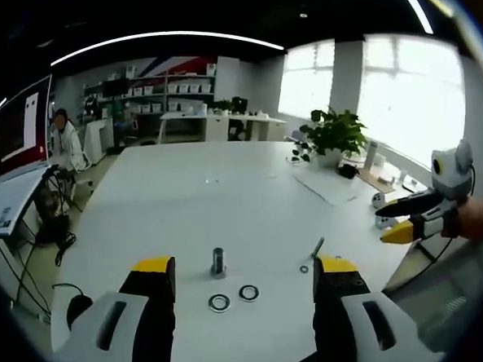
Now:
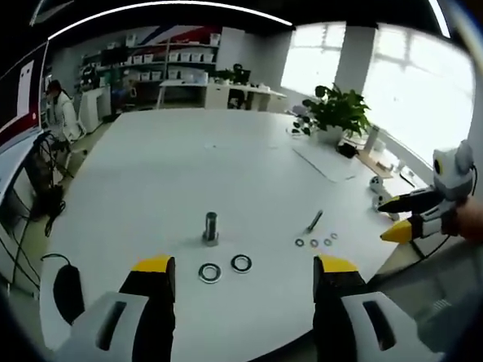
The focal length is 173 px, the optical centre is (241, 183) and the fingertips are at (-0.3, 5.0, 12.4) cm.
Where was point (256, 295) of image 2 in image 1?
[264, 321]
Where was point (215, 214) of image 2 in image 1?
[221, 250]
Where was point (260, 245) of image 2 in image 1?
[265, 275]
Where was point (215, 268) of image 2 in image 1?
[224, 298]
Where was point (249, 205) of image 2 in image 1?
[253, 238]
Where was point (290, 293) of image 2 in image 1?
[296, 317]
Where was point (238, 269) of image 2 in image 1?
[246, 298]
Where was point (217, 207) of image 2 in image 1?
[223, 241]
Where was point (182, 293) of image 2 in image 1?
[192, 322]
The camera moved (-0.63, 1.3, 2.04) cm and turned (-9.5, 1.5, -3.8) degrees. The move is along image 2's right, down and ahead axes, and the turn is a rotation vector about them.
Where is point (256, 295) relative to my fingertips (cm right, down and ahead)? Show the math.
In image 1: (264, 321)
Lens distortion: too large to triangulate
Depth by eye ~ 22.6 cm
Right of the camera ~ 2.3 cm
Down from the camera ~ 17.4 cm
From the fingertips = (right, down, depth) - fingertips = (2.3, 17.4, 22.6) - (-0.3, 5.0, 12.4) = (2.6, 12.4, 10.2) cm
Between the fingers? no
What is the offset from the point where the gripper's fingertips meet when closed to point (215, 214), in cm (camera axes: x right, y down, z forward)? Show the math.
In image 1: (221, 250)
Lens distortion: small
With the camera's turn undone = (221, 250) rotated by (9.5, -1.5, 3.8) degrees = (214, 217)
Parallax in y = 217 - 214 = 3 px, too small to triangulate
Depth by eye ~ 26.3 cm
Right of the camera ~ -4.1 cm
Down from the camera ~ 4.9 cm
From the fingertips = (right, down, depth) - fingertips = (-4.1, 4.9, 26.3) - (-0.3, 5.0, 12.4) = (-3.8, -0.1, 13.9) cm
Between the fingers? no
